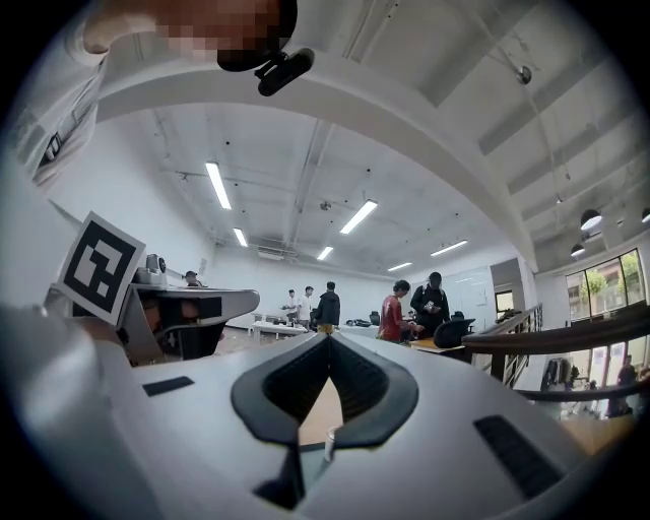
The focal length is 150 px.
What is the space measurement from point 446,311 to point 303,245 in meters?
4.82

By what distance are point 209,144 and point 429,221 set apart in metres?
5.51

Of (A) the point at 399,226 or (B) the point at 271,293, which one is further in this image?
(B) the point at 271,293

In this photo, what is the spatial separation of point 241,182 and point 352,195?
2507 millimetres

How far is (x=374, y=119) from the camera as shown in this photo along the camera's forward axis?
69.9 centimetres

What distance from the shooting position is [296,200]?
344.1 centimetres

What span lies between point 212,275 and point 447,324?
260.14 inches

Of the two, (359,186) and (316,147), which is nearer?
(316,147)

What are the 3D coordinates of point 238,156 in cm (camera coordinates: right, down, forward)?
(-161.8, -184.0, 225.0)

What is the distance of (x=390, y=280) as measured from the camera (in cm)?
645.0

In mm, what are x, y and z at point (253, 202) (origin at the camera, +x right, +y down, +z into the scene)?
(-1869, -1409, 3526)

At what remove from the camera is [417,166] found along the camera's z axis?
2.40 metres

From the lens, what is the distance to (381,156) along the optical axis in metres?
2.36

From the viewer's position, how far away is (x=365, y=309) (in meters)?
5.97

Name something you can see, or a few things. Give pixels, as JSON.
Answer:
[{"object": "cup", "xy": [327, 444]}]

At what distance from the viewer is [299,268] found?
579.2 cm

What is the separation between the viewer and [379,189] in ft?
10.30
